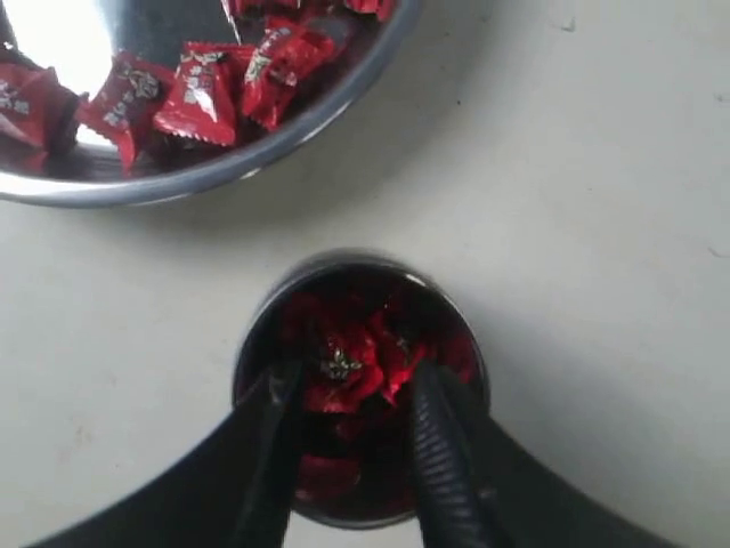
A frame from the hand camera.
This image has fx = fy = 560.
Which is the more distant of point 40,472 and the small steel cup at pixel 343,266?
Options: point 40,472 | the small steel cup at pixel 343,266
point 40,472

